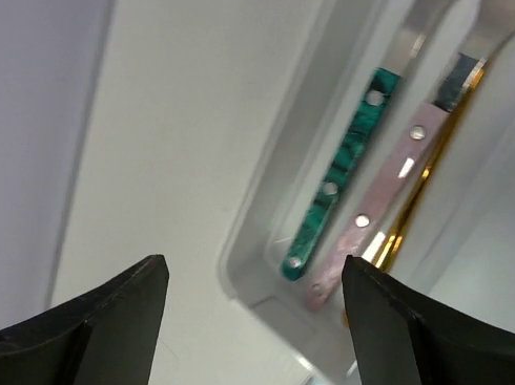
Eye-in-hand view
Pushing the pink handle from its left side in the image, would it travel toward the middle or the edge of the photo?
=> the edge
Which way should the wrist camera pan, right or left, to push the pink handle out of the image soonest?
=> left
